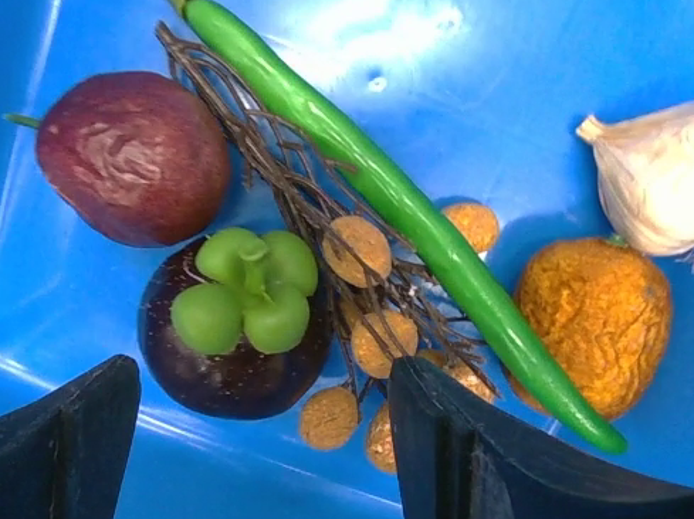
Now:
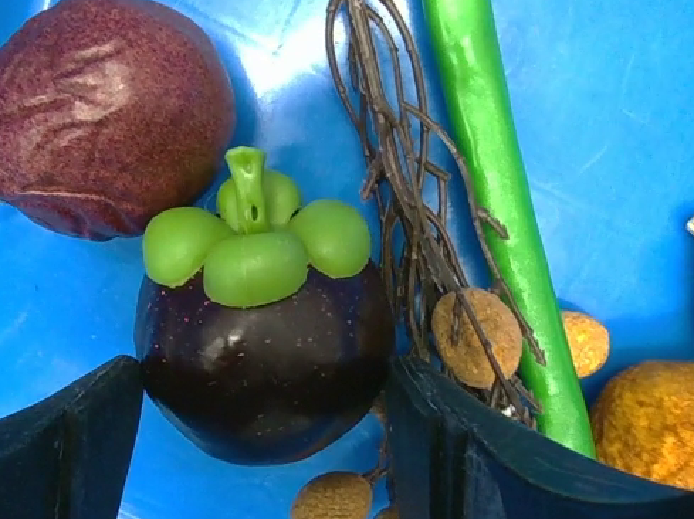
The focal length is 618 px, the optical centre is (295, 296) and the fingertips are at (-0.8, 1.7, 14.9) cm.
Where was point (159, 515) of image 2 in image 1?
[181, 421]
